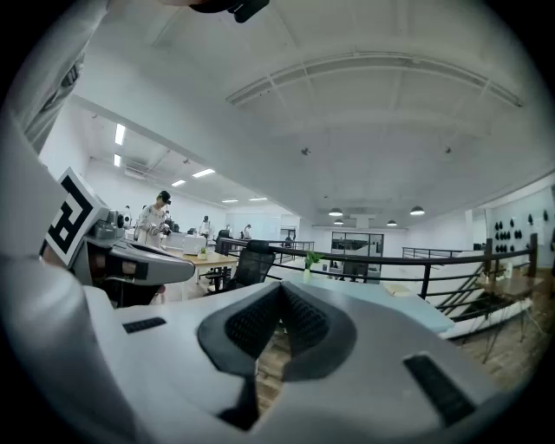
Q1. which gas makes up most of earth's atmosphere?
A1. Nitrogen

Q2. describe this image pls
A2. A fisheye wrist-camera view of a bright white office or workshop, with a gripper in the foreground, a dark railing, an office chair, and a person in a dark cap standing by some desks.

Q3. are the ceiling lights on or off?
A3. The ceiling lights are on.

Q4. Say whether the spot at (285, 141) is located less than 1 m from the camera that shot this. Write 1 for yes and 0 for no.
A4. 0

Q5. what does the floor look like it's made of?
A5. The floor looks like it's made of wood planks.

